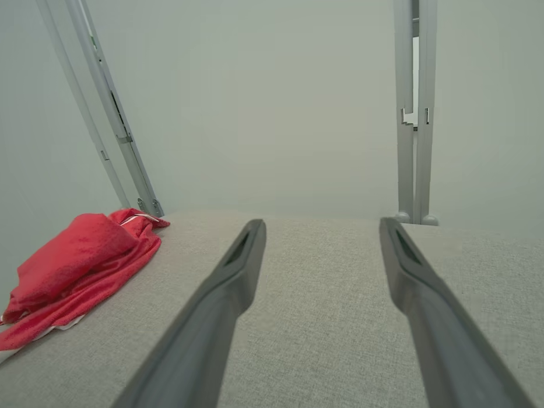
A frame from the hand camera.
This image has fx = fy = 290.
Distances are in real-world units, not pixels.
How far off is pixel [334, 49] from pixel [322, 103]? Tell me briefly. 12.6 centimeters
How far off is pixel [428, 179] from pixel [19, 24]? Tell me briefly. 123.4 centimeters
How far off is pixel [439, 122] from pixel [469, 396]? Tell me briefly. 67.1 centimeters
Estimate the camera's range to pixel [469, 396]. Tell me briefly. Approximately 5.0 centimeters.
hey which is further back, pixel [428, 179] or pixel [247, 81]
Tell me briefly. Pixel [247, 81] sits farther back.
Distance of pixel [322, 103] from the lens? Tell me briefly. Approximately 72.9 centimeters.
